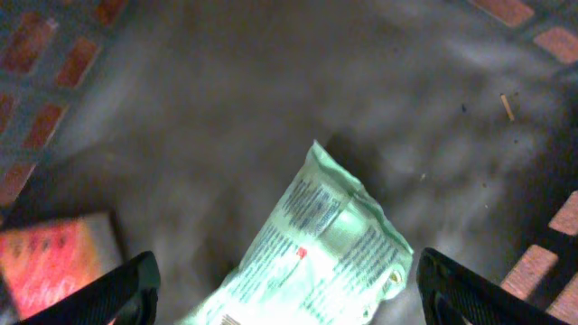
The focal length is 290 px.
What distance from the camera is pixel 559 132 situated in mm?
141

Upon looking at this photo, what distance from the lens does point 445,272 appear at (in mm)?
79

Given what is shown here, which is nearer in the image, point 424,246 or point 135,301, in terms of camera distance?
point 135,301

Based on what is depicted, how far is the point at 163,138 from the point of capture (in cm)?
16.7

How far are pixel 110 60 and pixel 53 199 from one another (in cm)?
9.1

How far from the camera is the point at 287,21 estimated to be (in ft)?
0.51

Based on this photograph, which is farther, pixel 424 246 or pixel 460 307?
pixel 424 246

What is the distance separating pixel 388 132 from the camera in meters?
0.15

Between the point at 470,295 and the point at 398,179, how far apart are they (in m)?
0.09

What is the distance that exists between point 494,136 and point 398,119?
0.05 metres

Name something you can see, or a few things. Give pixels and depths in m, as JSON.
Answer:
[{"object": "pale green packet", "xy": [326, 244], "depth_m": 0.132}]

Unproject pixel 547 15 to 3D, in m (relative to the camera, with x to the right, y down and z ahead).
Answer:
(0.104, -0.060, 0.117)

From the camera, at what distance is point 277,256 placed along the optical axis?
0.14 m

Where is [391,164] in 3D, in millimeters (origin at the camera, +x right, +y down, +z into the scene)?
(54, 1, 156)

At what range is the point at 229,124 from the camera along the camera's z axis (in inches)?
6.41

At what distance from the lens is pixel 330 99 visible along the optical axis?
156 millimetres

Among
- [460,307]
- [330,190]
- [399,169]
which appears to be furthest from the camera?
[399,169]

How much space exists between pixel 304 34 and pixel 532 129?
0.13 metres
